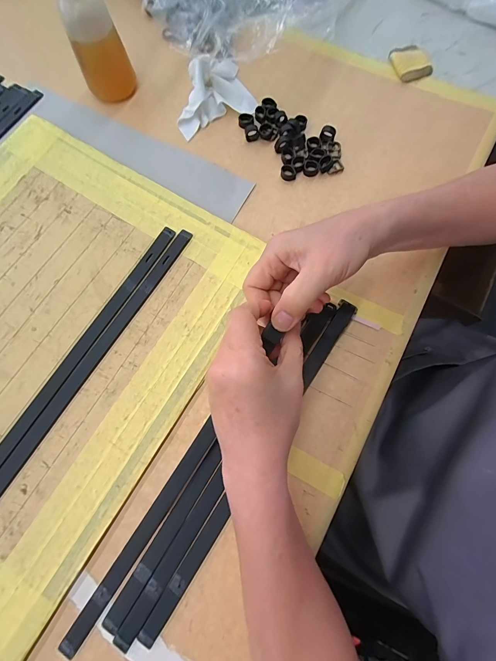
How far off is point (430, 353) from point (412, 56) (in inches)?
16.37

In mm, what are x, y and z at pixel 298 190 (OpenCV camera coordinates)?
(64, -177, 382)

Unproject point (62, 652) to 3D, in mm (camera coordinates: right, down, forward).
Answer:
(-162, 281, 263)

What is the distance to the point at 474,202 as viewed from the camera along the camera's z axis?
0.881 feet

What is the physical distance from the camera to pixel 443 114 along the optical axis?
1.355ft

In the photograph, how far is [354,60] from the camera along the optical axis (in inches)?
17.18

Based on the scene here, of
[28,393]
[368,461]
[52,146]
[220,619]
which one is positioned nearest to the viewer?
[220,619]

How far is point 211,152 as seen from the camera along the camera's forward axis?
40.4 centimetres

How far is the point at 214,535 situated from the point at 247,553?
0.251ft

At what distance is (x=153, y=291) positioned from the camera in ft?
1.126

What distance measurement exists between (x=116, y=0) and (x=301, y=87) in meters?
0.359

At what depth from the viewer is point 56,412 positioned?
0.314 metres

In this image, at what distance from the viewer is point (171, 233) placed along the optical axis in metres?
0.361

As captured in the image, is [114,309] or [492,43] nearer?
[114,309]

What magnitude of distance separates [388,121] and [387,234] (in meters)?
0.271

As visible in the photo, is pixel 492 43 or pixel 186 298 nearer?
pixel 186 298

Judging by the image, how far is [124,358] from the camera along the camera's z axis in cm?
32.6

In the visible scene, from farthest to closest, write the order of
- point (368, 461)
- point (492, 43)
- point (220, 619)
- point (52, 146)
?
1. point (492, 43)
2. point (52, 146)
3. point (368, 461)
4. point (220, 619)

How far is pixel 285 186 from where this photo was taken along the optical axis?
1.264ft

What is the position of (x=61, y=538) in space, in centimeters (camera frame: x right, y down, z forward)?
(-17.4, 19.4, 28.1)

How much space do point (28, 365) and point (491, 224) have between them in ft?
1.602

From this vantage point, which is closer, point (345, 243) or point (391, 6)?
point (345, 243)

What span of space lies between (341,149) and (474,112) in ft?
0.641
